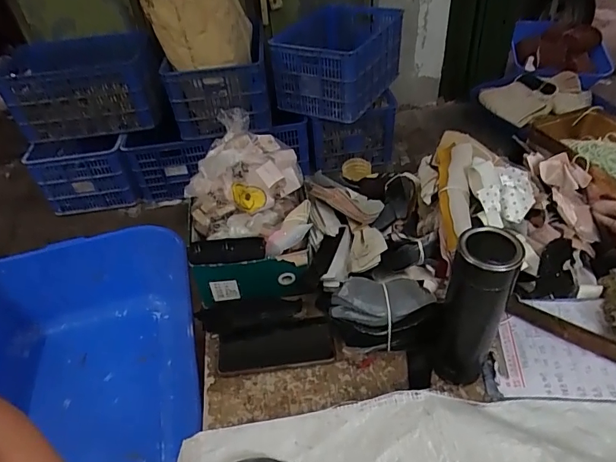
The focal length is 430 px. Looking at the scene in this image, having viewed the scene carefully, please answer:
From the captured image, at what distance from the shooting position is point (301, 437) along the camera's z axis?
1.699 feet

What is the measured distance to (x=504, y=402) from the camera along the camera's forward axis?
53.9cm

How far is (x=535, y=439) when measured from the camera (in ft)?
1.561

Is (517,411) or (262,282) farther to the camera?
(262,282)

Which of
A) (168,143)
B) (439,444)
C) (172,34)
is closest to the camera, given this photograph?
(439,444)

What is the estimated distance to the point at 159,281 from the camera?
3.224ft

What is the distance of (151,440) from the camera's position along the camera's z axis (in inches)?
30.55

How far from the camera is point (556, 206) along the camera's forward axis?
2.201 ft

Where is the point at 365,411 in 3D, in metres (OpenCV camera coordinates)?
(0.070, 0.220, 0.523)

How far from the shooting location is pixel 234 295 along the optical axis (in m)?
0.665

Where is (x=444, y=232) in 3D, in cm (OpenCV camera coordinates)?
(20.5, 0.2, 64.6)

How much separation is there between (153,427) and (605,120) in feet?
3.271

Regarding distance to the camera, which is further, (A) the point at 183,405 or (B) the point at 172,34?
(B) the point at 172,34

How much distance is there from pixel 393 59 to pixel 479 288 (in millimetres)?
2187

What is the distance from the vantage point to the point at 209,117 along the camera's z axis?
1748 millimetres

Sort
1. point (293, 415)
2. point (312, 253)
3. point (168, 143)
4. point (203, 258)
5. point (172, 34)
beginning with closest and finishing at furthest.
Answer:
point (293, 415)
point (203, 258)
point (312, 253)
point (172, 34)
point (168, 143)

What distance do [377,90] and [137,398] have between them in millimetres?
1782

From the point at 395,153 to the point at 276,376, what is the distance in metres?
2.040

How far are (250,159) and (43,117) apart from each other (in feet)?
5.144

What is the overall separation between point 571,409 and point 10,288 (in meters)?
1.057

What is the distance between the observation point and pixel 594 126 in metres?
0.790

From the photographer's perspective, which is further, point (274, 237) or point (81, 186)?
point (81, 186)

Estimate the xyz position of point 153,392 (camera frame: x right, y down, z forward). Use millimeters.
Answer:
(-306, 319, 847)
